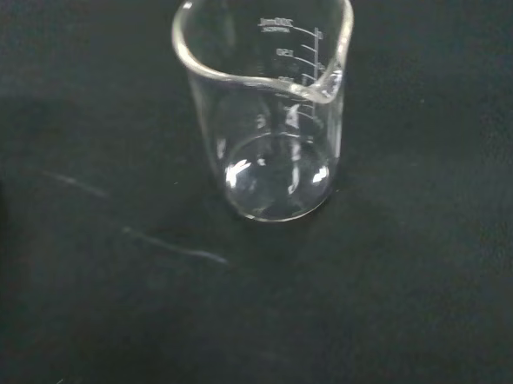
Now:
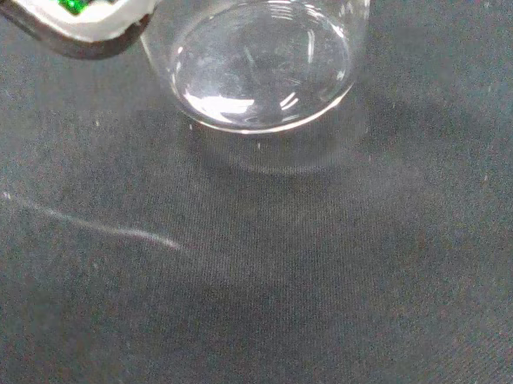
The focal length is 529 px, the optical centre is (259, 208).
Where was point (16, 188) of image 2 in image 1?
[132, 225]
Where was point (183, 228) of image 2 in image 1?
[229, 252]
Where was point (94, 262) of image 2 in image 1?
[181, 270]
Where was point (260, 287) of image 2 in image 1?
[272, 286]
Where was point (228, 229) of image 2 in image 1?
[254, 253]
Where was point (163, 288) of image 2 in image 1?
[220, 286]
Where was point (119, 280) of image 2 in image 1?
[195, 280]
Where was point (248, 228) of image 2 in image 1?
[266, 252]
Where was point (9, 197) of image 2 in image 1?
[129, 230]
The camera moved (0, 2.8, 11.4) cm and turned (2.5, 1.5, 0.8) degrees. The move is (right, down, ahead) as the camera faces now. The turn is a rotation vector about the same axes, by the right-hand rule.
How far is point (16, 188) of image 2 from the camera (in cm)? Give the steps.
Same point in image 1: (132, 225)
Lens distortion: small
Corrected for the turn = (132, 225) rotated by (-2.5, -1.5, -0.8) degrees = (117, 250)
Shift in x = 117 - 16 = 101 px
Pixels from centre = 117 - 259 = -142 px
Depth = (focal length * move right - pixels from centre * move ahead) / shift = (529 * 0 - (-142) * 11.4) / 101 = (0 - (-1618.8)) / 101 = 1618.8 / 101 = 16.0 cm
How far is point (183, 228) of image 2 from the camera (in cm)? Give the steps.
Same point in image 1: (229, 252)
Lens distortion: small
Corrected for the turn = (229, 252) rotated by (-2.5, -1.5, -0.8) degrees = (216, 276)
Shift in y = 276 - 228 = 48 px
Pixels from centre = 276 - 208 = 68 px
Depth = (focal length * move down - pixels from centre * move ahead) / shift = (529 * 2.8 - 68 * 11.4) / 48 = (1481.2 - 775.2) / 48 = 706 / 48 = 14.7 cm
